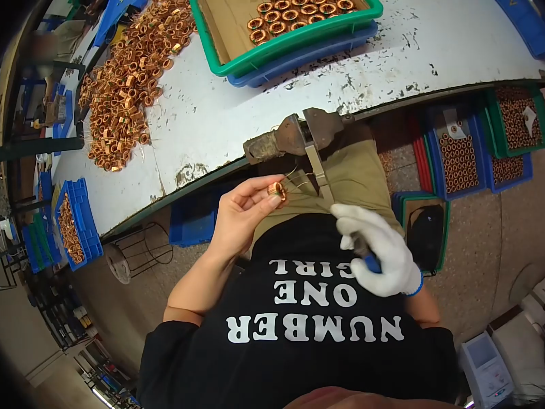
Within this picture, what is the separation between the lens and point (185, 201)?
1169mm

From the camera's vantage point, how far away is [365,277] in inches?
8.75

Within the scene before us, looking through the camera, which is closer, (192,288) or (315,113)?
(315,113)

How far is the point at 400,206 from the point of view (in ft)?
2.56

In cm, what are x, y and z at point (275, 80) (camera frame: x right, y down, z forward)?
(0.2, -21.0, 31.3)

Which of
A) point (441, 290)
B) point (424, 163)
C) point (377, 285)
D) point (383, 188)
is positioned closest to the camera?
point (377, 285)

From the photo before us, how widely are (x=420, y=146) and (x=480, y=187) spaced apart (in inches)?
13.67

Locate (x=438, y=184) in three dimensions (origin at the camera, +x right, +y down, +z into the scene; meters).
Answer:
(0.668, -0.082, 0.650)

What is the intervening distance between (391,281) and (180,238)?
1.11 meters

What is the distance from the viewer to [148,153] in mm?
429

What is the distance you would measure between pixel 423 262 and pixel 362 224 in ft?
2.79

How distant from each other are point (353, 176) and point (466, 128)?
0.65m

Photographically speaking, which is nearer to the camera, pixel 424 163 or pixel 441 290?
pixel 424 163

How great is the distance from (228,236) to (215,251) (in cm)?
3.2

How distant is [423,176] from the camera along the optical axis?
79.4 centimetres

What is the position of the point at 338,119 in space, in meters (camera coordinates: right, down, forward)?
(0.082, -0.107, 0.240)

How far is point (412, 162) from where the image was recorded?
0.86 meters

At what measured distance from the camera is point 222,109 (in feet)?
1.16

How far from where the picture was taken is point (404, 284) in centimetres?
21.2

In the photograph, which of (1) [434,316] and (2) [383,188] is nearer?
(1) [434,316]

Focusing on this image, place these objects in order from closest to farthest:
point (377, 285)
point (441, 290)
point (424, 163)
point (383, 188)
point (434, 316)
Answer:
1. point (377, 285)
2. point (434, 316)
3. point (383, 188)
4. point (424, 163)
5. point (441, 290)

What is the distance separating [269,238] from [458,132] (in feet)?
2.77

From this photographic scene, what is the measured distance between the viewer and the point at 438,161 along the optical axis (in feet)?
1.99
